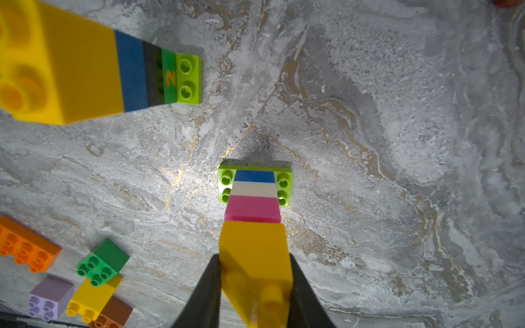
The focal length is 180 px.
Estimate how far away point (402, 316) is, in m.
0.221
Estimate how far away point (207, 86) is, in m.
0.143
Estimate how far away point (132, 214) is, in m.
0.186
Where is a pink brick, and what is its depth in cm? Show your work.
Position in the image: (250, 208)
Edges: (226, 207), (279, 210)
Span in pixels = √((279 − 226)² + (210 − 207)²) = 53 px
Actual span ≈ 3.1 cm
Depth = focal length × actual span ÷ span in pixels = 180 × 3.1 ÷ 53 = 10.5 cm
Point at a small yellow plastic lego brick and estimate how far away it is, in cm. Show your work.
Position in the image: (88, 302)
Edges: (80, 286), (106, 303)
Span in pixels = √((106 − 80)² + (303 − 286)²) = 31 px
Actual span ≈ 3.1 cm
Depth = focal length × actual span ÷ span in pixels = 180 × 3.1 ÷ 31 = 18.0 cm
